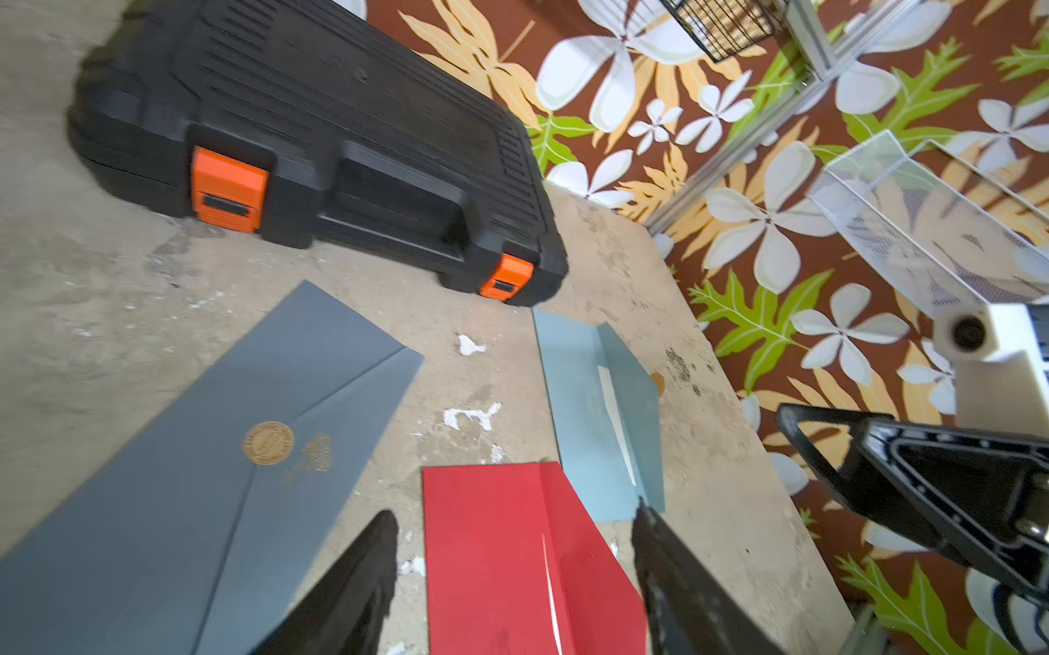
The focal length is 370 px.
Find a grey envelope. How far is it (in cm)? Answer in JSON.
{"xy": [169, 560], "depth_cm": 17.5}
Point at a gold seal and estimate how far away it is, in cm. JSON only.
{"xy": [271, 440], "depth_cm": 22.3}
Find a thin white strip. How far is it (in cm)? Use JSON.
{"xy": [602, 371], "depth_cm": 45.5}
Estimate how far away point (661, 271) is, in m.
0.76
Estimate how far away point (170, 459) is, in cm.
19.3
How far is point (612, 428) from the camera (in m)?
0.41
